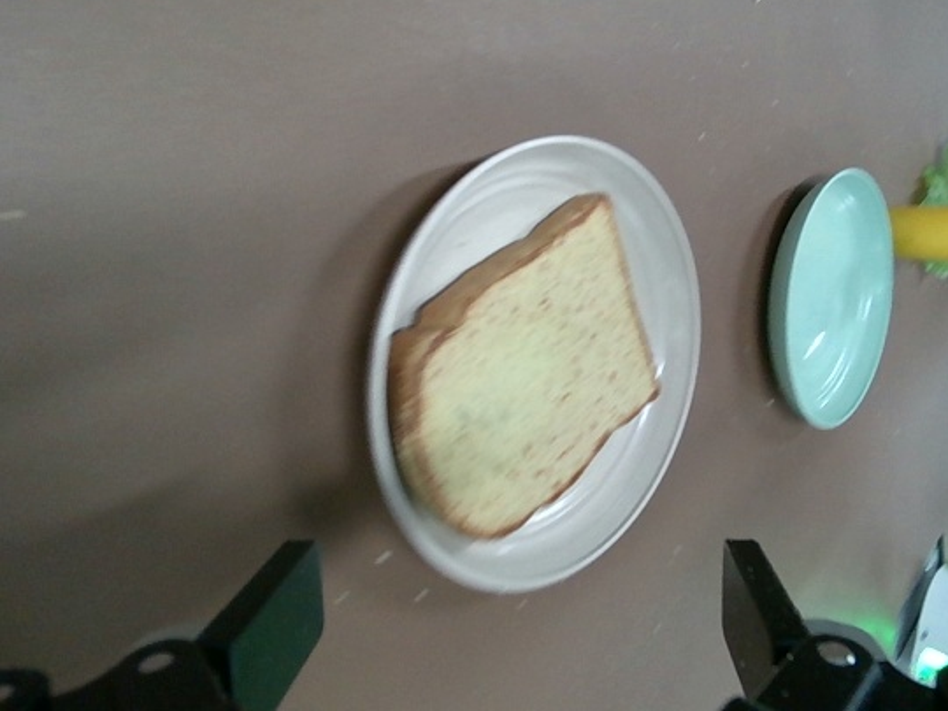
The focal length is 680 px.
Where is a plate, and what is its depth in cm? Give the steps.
Position in the image: (501, 201)
Endpoints: (469, 585), (596, 141)
Size in the image = sqrt((596 - 469)**2 + (585 - 141)**2) = 462 px
True size ~ 19.9 cm
Distance from the camera = focal length * true size / size in the image = 680 * 19.9 / 462 = 29.3 cm
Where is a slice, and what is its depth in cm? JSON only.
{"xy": [520, 367], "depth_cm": 28.7}
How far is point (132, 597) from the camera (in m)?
0.208
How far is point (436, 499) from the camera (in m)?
0.259
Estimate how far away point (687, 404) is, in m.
0.374
